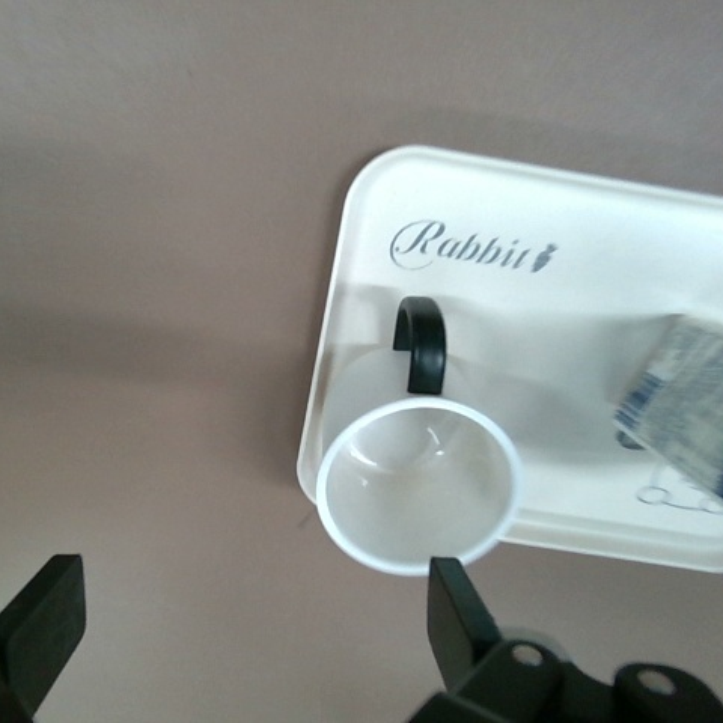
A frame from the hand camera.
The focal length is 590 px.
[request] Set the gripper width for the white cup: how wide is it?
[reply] 89 mm
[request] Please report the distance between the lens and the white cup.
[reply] 353 mm
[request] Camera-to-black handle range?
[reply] 259 mm
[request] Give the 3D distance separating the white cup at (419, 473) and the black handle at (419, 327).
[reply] 126 mm
